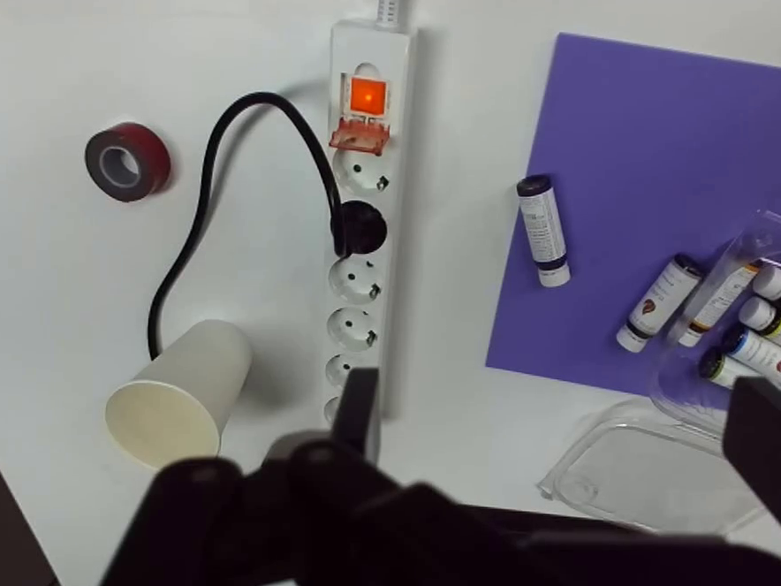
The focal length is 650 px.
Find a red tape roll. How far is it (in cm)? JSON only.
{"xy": [126, 163], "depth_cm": 46.9}
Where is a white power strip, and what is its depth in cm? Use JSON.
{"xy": [370, 291], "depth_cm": 48.8}
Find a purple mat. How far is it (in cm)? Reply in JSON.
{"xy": [663, 142], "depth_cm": 43.1}
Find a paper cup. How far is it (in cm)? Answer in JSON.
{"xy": [175, 399], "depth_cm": 45.9}
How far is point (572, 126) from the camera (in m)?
0.433
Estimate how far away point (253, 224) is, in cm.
49.9
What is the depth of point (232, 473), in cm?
10.9
